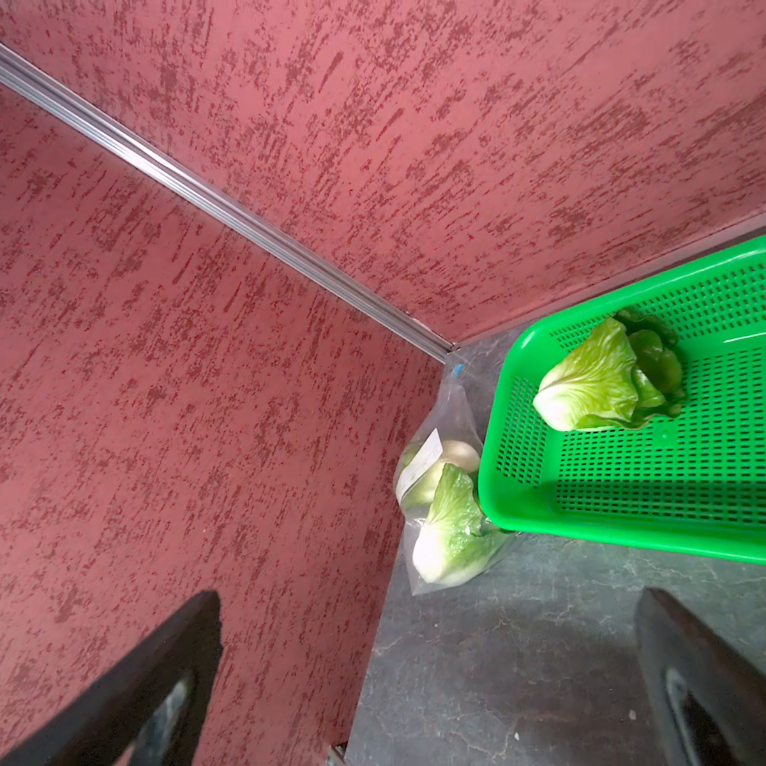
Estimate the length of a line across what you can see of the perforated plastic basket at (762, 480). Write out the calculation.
Real span ≈ 26.7 cm
Edge pixels: (651, 277), (700, 554)
Span in the image = sqrt((700 - 651)^2 + (554 - 277)^2) = 281 px
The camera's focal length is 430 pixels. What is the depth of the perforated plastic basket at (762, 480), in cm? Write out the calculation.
Distance from the camera = focal length * real span / span in the image = 430 * 26.7 / 281 = 40.9 cm
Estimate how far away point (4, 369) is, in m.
0.579
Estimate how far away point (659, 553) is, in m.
0.441
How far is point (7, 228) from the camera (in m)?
0.609
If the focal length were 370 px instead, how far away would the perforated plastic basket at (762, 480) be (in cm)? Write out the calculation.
Distance from the camera = focal length * real span / span in the image = 370 * 26.7 / 281 = 35.2 cm
